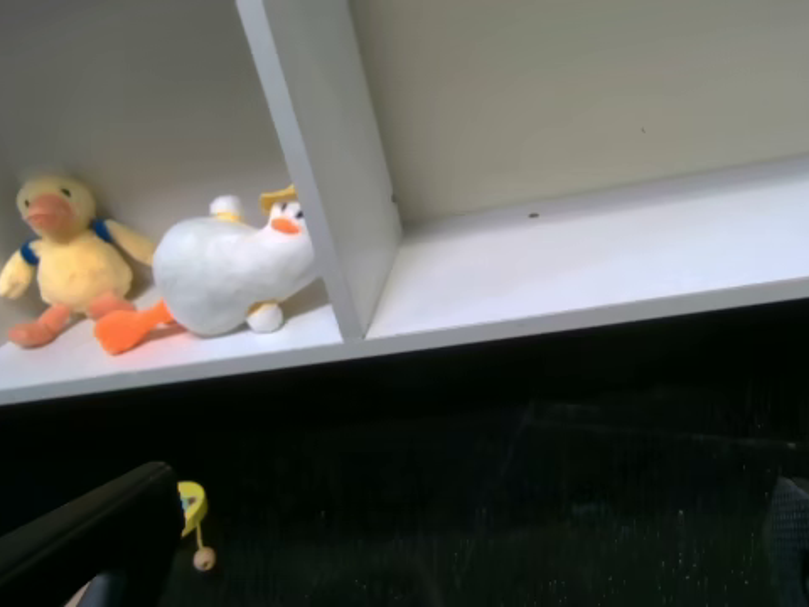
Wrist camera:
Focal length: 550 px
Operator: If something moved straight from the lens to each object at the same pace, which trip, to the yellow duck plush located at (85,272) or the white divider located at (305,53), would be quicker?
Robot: The white divider.
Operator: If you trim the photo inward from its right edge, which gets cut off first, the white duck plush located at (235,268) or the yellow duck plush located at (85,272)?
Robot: The white duck plush.
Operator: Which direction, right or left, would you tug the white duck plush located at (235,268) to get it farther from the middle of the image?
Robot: Left.
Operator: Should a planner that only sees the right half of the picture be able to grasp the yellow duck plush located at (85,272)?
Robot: No.
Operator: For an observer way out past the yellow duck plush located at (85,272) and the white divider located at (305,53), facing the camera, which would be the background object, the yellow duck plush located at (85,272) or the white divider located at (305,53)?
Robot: The white divider.
